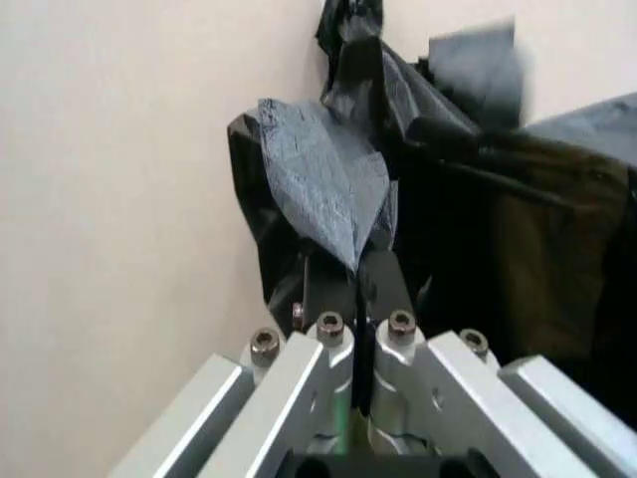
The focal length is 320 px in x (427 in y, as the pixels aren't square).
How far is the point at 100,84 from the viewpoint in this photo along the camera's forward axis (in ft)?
0.92

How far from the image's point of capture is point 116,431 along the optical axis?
14.23 inches

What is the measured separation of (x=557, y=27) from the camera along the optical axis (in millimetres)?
467

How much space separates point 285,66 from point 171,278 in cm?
21.0

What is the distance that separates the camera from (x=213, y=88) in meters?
0.32

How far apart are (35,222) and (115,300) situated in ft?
0.28

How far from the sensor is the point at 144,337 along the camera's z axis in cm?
35.0

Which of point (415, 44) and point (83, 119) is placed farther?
point (415, 44)

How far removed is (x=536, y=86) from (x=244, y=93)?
43.7cm

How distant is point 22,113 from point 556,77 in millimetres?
667

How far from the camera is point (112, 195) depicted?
30.6 cm

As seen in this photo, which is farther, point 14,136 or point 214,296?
point 214,296

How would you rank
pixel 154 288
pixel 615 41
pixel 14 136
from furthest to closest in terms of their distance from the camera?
pixel 615 41 > pixel 154 288 > pixel 14 136

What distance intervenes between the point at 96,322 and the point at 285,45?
0.955 ft

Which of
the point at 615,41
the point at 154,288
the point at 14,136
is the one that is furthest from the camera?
the point at 615,41

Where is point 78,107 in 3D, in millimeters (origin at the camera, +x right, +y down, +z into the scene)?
(-212, -90, 279)

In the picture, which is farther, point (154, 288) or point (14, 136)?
point (154, 288)

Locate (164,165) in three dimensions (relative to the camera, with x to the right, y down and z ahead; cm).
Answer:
(-15.2, -5.7, 31.8)

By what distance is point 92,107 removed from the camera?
28.3cm

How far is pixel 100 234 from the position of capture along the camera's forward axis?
1.015ft

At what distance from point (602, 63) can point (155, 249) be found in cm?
70.3

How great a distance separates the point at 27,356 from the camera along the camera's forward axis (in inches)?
12.16

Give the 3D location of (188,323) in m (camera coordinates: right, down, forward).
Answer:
(-0.147, 0.069, 0.365)
